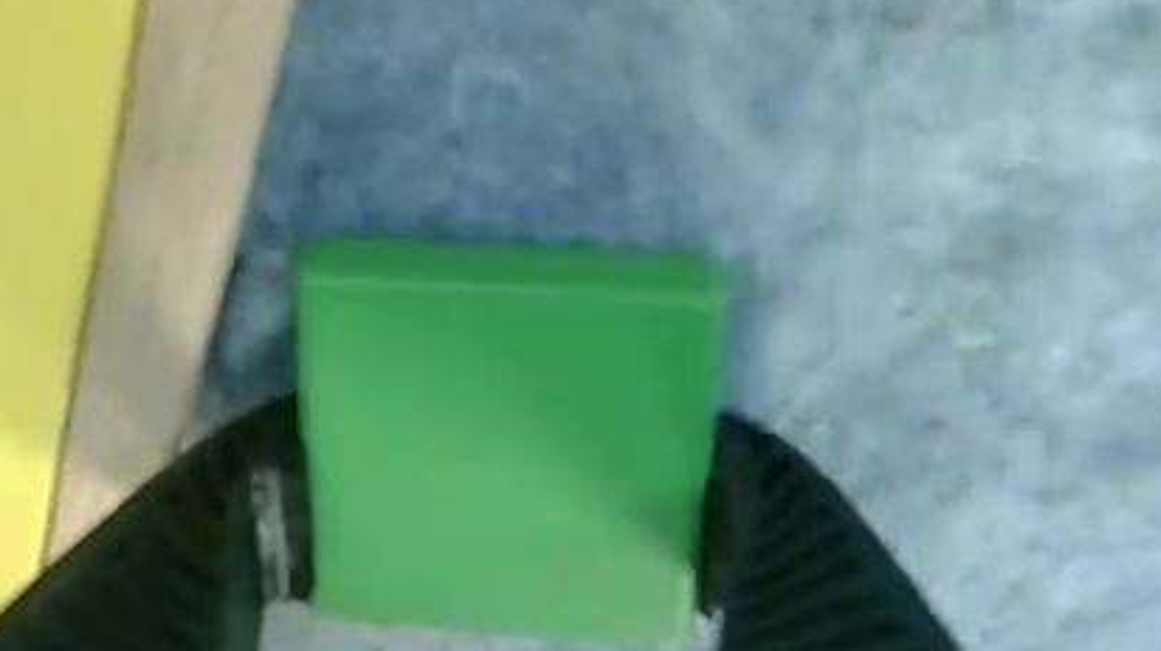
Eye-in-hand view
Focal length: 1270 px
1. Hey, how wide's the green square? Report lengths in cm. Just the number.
3.5
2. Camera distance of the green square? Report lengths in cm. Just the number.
10.8
